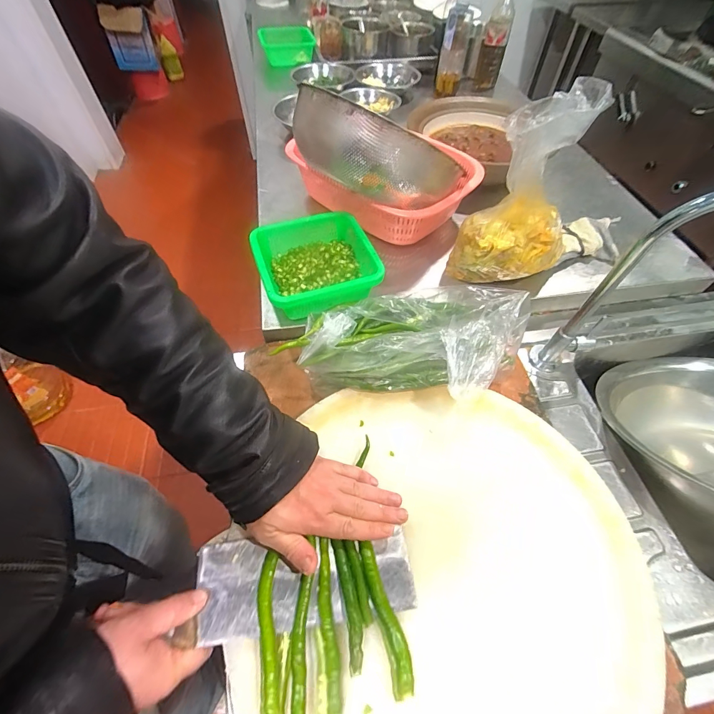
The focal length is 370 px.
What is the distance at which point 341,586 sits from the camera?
34.5cm

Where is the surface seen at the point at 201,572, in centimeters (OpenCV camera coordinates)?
(-14.8, 20.6, 34.9)

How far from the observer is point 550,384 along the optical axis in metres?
0.581

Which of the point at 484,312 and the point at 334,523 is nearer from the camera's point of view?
the point at 334,523

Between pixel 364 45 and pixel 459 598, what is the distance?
4.943 feet

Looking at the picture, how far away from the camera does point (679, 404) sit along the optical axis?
67.6 cm

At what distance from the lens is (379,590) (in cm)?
34.3

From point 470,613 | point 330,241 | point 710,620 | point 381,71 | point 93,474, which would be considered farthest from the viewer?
point 381,71

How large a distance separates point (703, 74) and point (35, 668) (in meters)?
2.194

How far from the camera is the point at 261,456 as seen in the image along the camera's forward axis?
1.079 feet

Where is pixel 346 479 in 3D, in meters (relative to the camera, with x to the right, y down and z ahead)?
(-0.011, 0.130, 0.390)

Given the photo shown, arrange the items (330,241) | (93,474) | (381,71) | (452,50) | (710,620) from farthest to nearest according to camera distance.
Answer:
1. (381,71)
2. (452,50)
3. (330,241)
4. (93,474)
5. (710,620)

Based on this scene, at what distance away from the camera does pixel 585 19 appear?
1.897 metres

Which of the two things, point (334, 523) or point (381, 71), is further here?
point (381, 71)

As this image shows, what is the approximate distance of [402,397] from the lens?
473mm

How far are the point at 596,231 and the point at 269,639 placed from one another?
80.8 cm

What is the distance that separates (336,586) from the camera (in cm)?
34.6

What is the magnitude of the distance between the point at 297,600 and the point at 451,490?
194mm

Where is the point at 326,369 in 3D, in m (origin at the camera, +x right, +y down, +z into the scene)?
(-0.039, 0.015, 0.464)

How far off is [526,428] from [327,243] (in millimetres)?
422

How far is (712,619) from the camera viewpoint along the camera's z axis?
16.04 inches

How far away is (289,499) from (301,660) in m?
0.128

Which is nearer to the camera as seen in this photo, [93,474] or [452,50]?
[93,474]
